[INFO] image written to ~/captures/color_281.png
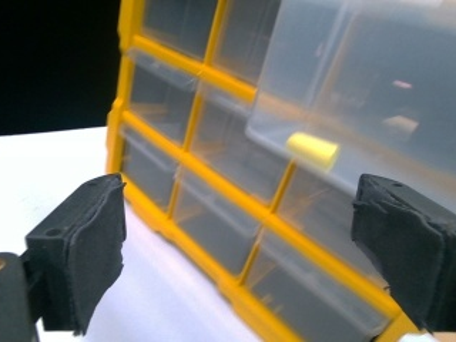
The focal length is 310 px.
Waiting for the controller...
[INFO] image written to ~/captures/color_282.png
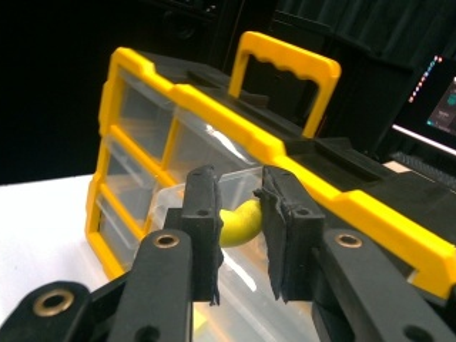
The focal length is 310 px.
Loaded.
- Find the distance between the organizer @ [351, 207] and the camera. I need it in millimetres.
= 198
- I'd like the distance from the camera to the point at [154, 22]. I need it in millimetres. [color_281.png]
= 341
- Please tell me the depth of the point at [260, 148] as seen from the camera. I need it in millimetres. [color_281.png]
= 283
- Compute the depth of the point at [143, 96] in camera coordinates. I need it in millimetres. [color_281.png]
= 374
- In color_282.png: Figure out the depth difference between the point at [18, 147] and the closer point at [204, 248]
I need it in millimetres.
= 956
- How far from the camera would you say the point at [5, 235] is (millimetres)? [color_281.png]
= 320
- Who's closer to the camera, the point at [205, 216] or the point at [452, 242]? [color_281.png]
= point at [452, 242]
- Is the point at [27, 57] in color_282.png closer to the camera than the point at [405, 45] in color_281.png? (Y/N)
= N
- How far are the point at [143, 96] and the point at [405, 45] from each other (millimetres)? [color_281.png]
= 285
